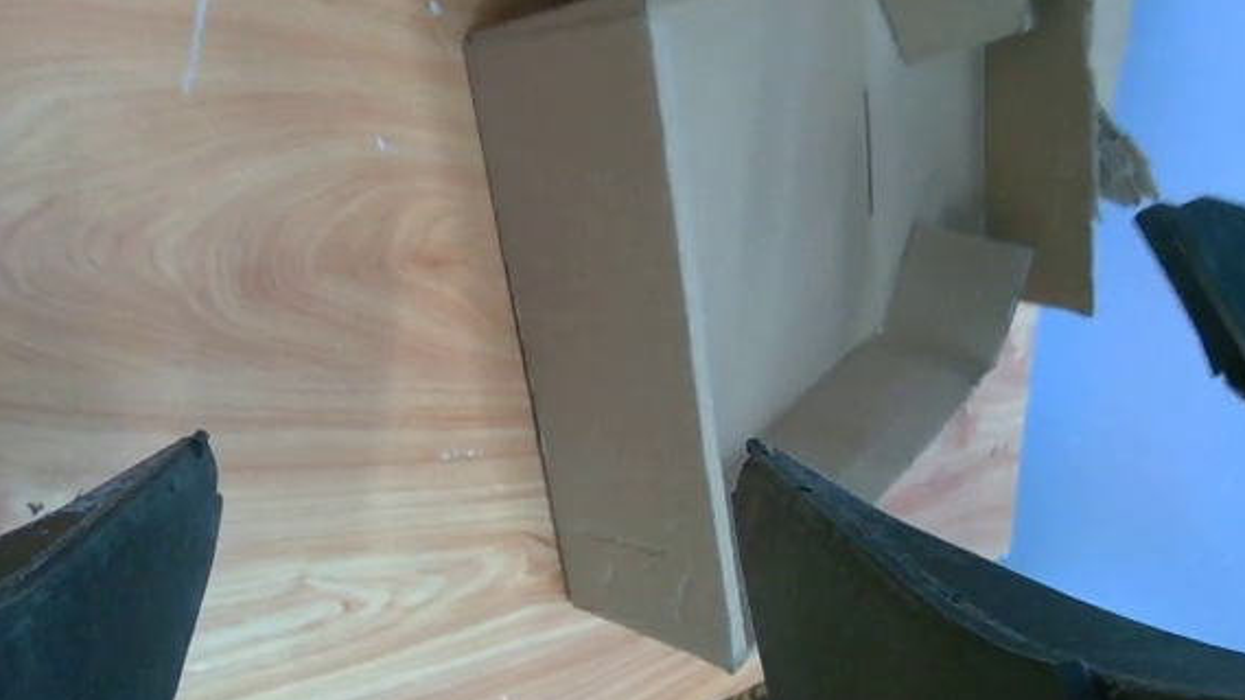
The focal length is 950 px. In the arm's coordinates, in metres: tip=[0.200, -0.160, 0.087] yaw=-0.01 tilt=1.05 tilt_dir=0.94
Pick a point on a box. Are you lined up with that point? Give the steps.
Box: pixel (786, 125)
Going straight down, the gripper lands at: (203, 399)
Gap right in the picture ≈ 0.266 m
Gap up in the picture ≈ 0.086 m
Picture right, in the arm's axes = (cos(yaw), sin(yaw)) = (cos(-0.01), sin(-0.01)) = (1.000, -0.010)
Picture up, in the arm's axes = (-sin(yaw), cos(yaw)) = (0.010, 1.000)
Move = gap right × picture right + gap up × picture up = 0.266 × (1.000, -0.010) + 0.086 × (0.010, 1.000) = (0.267, 0.083) m
Goal = tip + move = (0.200, -0.160) + (0.267, 0.083) = (0.467, -0.077) m
Length of the move = √(0.267² + 0.083²) = 0.280 m
Lined up (within 0.02 m)? 0.280 ≥ 0.02, so no
